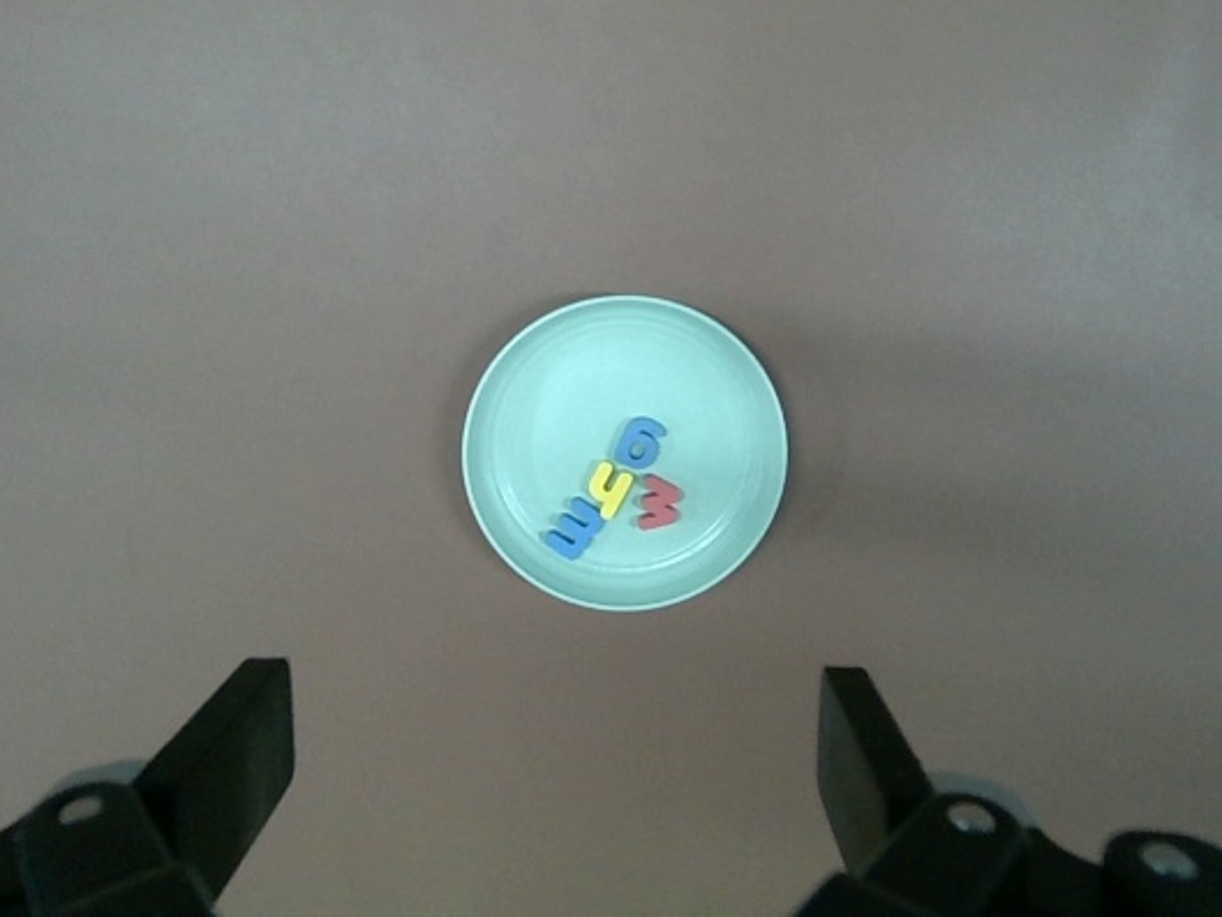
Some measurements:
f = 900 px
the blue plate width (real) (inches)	7.9
